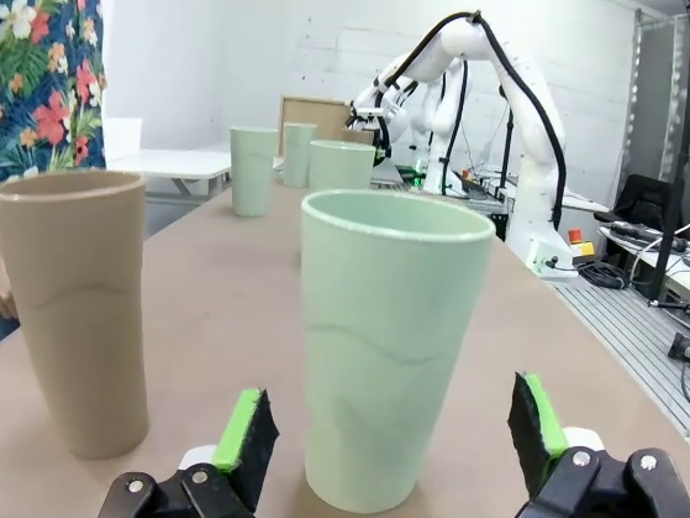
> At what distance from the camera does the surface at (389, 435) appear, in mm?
203 millimetres, roughly.
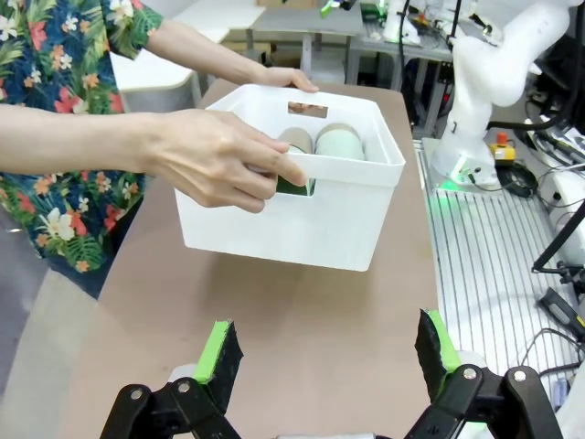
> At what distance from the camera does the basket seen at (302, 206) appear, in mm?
383 millimetres, roughly.
